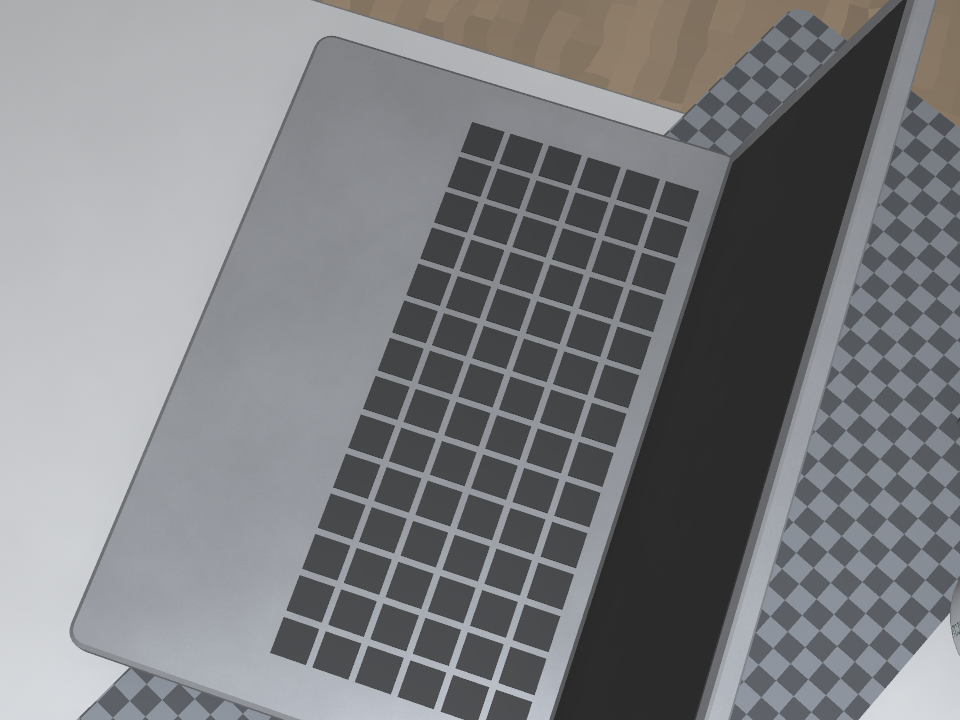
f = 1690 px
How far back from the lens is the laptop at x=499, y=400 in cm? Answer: Approximately 75.0 centimetres
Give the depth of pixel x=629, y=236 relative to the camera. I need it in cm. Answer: Approximately 77.5 centimetres
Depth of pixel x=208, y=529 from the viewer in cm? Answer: Approximately 73.0 centimetres
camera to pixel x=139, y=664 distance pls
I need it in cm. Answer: Approximately 71.2 centimetres
